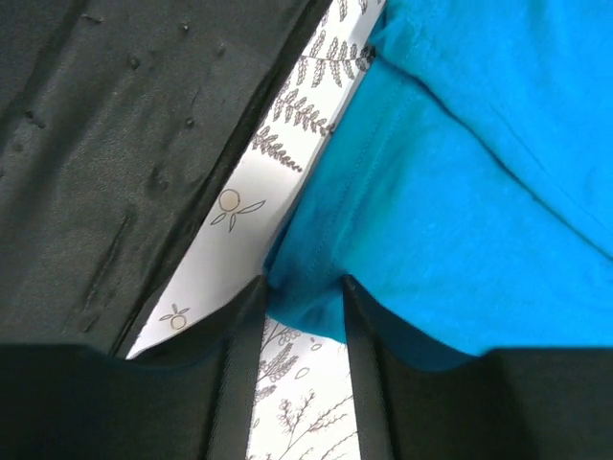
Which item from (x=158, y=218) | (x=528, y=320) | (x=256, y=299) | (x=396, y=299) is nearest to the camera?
(x=256, y=299)

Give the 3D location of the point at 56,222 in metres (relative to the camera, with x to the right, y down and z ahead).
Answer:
(-0.089, -0.004, 0.132)

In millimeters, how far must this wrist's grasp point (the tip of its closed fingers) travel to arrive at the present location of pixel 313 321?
20

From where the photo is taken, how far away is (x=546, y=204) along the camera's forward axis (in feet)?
0.593

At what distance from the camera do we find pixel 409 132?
15.5 cm

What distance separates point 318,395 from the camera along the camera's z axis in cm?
16.9

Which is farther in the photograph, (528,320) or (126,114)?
(528,320)

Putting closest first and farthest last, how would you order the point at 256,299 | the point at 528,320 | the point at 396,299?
the point at 256,299 < the point at 396,299 < the point at 528,320

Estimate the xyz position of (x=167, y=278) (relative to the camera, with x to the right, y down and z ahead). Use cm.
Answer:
(-5.4, 1.7, 14.4)

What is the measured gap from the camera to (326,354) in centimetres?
16.7

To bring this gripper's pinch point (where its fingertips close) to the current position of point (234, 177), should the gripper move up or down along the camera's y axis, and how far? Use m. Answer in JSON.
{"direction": "up", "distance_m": 0.041}

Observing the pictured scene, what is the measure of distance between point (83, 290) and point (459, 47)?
0.177 m

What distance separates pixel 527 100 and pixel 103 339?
0.673 feet

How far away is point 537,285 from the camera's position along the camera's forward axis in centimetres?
18.8

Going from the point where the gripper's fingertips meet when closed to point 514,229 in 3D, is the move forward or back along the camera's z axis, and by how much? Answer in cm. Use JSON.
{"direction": "forward", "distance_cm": 3.0}

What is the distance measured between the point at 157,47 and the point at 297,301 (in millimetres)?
107

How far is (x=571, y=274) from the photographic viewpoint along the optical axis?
192 millimetres

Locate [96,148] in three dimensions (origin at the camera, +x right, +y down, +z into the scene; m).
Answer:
(-0.074, -0.030, 0.131)

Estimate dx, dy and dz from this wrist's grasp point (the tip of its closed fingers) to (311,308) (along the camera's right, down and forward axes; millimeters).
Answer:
(3, 11, 5)

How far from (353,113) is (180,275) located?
3.66 inches

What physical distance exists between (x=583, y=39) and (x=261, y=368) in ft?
0.681

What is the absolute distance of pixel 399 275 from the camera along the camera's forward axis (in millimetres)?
166

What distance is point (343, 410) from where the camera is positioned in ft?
0.570

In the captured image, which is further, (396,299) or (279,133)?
(396,299)

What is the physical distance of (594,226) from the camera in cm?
19.1

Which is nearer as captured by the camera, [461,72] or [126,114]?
[126,114]
